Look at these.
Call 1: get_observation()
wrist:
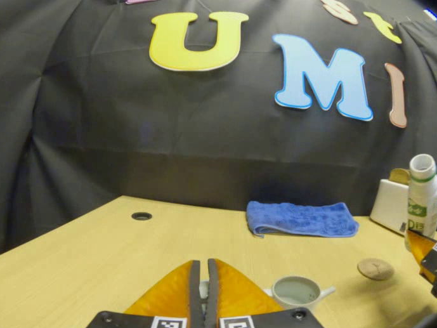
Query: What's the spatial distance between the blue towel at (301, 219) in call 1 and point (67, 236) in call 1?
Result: 0.587 metres
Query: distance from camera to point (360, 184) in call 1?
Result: 0.602 metres
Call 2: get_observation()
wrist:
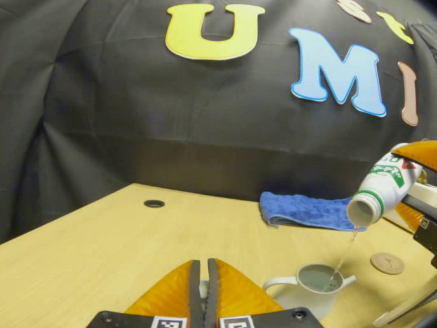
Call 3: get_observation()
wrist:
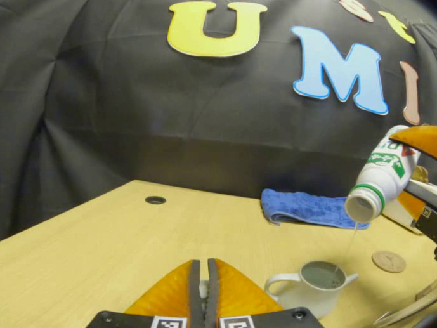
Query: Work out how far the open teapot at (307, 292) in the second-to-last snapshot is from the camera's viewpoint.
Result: 0.153 metres
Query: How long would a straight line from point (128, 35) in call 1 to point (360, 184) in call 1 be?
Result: 1.060 metres
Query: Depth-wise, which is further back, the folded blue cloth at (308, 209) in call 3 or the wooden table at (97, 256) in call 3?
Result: the folded blue cloth
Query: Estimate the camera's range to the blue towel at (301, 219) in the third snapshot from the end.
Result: 0.514 metres
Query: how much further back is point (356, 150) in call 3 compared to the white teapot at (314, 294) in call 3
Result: 0.423 metres
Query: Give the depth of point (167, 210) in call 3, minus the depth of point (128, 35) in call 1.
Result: -0.085 metres
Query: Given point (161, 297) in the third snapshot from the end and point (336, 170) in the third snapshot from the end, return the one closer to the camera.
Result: point (161, 297) in the third snapshot from the end
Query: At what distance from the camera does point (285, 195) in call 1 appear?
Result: 0.631 metres
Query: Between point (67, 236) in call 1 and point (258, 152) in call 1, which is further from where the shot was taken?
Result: point (258, 152) in call 1
